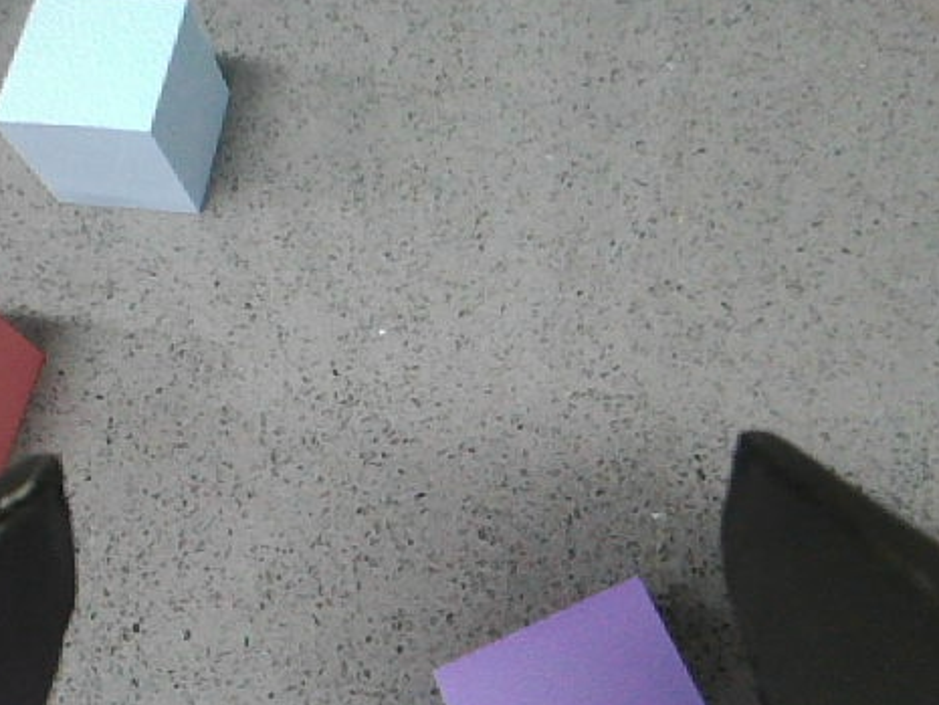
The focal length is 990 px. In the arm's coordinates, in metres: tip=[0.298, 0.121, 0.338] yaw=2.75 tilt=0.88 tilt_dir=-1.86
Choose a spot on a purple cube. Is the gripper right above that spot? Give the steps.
Purple cube: pixel (586, 691)
Where the gripper would land: (496, 683)
Gap right in the picture ≈ 0.022 m
Gap up in the picture ≈ -0.002 m
Picture right, in the arm's axes = (cos(yaw), sin(yaw)) = (cos(2.75), sin(2.75)) = (-0.924, 0.382)
Picture up, in the arm's axes = (-sin(yaw), cos(yaw)) = (-0.382, -0.924)
Move = gap right · picture right + gap up · picture up = 0.022 · (-0.924, 0.382) + (-0.002) · (-0.382, -0.924) = (-0.020, 0.010) m
Goal = tip + move = (0.298, 0.121) + (-0.020, 0.010) = (0.278, 0.131) m
Length of the move = √((-0.020)² + 0.010²) = 0.022 m
Lined up (within 0.02 m)? 0.022 ≥ 0.02, so no
